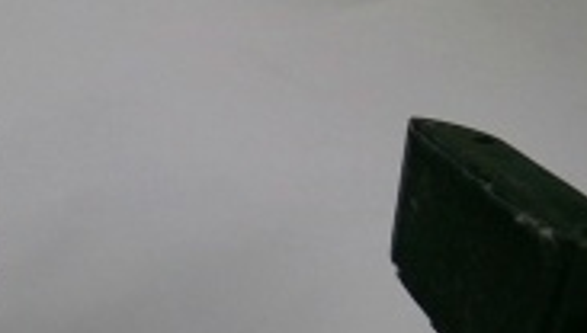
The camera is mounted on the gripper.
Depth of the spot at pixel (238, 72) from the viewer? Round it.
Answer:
The depth of the spot at pixel (238, 72) is 9 in.
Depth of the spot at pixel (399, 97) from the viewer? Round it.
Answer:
The depth of the spot at pixel (399, 97) is 10 in.
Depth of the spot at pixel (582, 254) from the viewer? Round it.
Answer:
The depth of the spot at pixel (582, 254) is 3 in.
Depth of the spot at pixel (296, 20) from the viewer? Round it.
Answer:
The depth of the spot at pixel (296, 20) is 10 in.
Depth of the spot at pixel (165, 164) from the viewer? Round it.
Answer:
The depth of the spot at pixel (165, 164) is 8 in.
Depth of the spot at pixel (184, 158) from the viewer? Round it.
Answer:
The depth of the spot at pixel (184, 158) is 8 in.
